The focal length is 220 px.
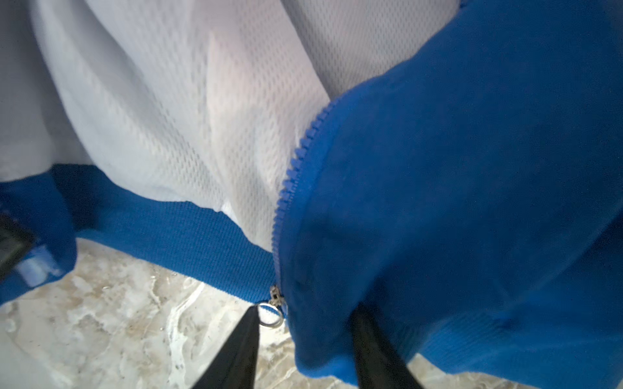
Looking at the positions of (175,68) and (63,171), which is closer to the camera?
(175,68)

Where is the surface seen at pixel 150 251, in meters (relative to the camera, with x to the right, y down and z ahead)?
(-0.087, 0.030, 0.121)

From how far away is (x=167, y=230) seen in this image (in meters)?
0.119

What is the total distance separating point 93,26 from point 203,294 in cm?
12.5

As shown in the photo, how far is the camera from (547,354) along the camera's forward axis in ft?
0.372

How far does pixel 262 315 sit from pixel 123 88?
0.125 meters

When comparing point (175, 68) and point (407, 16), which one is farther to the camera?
point (407, 16)

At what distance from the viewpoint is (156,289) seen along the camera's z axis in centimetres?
13.3

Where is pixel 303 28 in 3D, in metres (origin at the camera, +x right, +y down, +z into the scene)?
(-0.001, -0.062, 0.088)

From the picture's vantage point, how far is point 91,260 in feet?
0.428

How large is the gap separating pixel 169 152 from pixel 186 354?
127 mm

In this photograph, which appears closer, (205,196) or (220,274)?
(205,196)

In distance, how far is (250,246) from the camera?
0.395 ft

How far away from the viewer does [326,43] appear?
9.1cm

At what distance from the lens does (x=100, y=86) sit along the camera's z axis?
0.220 feet

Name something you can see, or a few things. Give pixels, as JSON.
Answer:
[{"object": "zipper pull ring", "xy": [271, 314]}]

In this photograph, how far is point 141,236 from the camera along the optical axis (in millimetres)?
118

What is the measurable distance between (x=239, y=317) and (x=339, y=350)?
0.243 feet
